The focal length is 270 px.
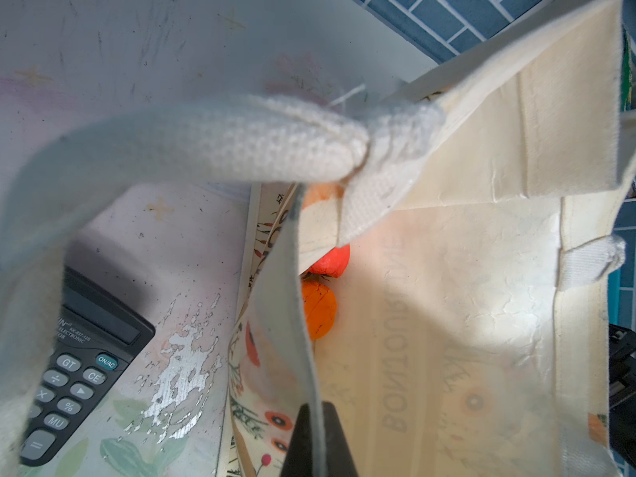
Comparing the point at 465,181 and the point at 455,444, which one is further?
the point at 455,444

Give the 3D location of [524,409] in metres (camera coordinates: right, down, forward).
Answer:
(0.170, 0.131, 0.211)

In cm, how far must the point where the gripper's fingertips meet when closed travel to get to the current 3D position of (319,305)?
17.4

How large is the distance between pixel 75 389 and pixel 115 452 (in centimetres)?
8.0

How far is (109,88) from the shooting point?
26.4 centimetres

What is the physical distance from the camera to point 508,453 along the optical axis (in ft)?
0.672

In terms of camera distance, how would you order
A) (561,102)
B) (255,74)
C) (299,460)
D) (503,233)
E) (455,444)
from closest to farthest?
(299,460) → (561,102) → (503,233) → (455,444) → (255,74)

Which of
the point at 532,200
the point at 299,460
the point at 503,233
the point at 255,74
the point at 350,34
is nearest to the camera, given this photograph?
the point at 299,460

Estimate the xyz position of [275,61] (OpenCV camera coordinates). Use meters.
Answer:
(-0.053, -0.204, 0.345)

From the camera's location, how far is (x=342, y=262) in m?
0.274

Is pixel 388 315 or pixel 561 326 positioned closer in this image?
pixel 561 326

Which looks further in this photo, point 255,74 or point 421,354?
point 255,74

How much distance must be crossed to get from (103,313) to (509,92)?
309mm

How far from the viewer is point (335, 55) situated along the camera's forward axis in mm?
388

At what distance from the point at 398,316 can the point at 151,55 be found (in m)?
0.353

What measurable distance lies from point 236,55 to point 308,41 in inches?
4.11

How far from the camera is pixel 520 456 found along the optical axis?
0.201 meters

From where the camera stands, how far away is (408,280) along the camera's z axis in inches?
10.51

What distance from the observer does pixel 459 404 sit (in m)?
0.228

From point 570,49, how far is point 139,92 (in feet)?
1.081

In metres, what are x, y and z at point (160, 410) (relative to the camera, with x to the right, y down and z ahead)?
(-0.164, 0.167, 0.269)

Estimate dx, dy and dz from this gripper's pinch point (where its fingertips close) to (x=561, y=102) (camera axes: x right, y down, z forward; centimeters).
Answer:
(10.5, -11.0, 2.7)

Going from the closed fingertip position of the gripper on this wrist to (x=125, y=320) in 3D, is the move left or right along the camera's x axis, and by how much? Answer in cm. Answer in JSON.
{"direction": "left", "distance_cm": 16.4}

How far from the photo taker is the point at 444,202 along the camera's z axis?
0.640 ft

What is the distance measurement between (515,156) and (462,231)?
2.69 inches

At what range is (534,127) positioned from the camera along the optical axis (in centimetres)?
13.0

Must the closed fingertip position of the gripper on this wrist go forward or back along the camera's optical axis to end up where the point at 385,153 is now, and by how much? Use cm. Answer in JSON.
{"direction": "back", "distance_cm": 3.0}
